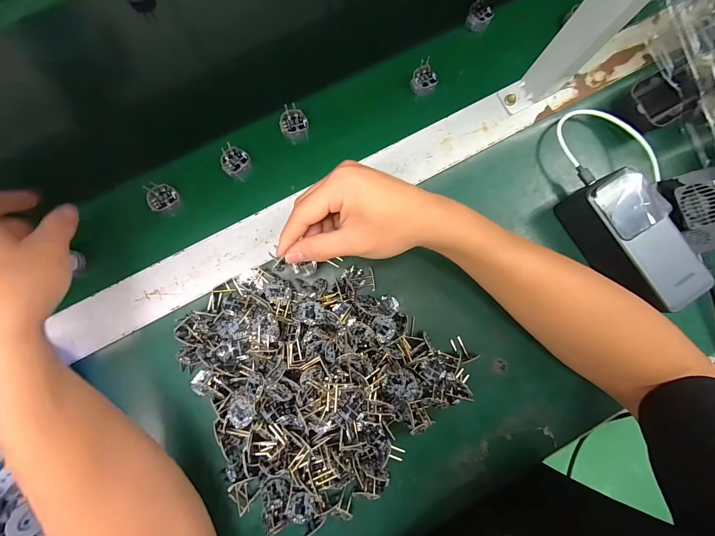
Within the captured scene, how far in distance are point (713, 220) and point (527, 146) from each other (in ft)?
0.57

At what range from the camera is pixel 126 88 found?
2.601 ft

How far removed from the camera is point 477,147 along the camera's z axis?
13.21 inches

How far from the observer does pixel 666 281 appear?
0.914 ft

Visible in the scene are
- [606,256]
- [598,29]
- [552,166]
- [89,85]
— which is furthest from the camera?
[89,85]

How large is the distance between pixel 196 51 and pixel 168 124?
164mm

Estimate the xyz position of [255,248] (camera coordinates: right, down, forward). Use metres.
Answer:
(-0.102, -0.020, 0.318)

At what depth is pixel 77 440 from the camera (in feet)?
0.68

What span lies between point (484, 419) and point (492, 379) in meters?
0.04

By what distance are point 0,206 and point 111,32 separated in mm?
751

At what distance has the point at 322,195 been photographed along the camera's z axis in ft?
0.76

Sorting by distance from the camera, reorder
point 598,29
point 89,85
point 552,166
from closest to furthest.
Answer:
point 598,29, point 552,166, point 89,85

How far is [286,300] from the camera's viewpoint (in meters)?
0.29

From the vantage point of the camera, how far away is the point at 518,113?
0.34 meters

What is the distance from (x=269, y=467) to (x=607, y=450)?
46.9cm

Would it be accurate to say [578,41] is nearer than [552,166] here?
Yes

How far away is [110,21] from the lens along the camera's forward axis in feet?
2.35

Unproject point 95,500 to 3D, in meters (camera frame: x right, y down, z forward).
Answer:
(-0.172, 0.153, 0.209)

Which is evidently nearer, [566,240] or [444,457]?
[444,457]

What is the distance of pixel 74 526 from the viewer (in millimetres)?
201

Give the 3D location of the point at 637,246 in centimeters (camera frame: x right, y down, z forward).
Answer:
(24.6, -1.9, 27.9)

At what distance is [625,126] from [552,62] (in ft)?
0.34

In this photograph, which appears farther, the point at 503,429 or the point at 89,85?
the point at 89,85
